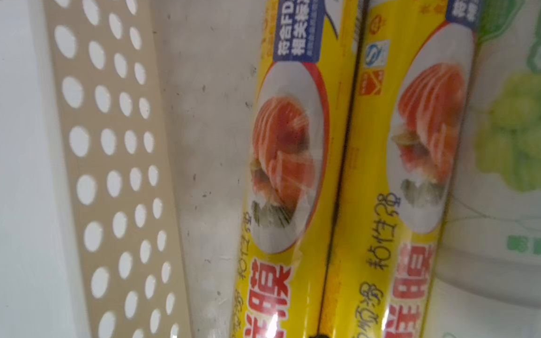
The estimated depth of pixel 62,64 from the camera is 9.2 centimetres.
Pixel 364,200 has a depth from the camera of 12.4 centimetres.
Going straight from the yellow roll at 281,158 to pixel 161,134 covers 6.9 centimetres.
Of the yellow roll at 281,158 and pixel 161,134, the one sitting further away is pixel 161,134.
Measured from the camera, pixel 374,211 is 12.2 centimetres away.
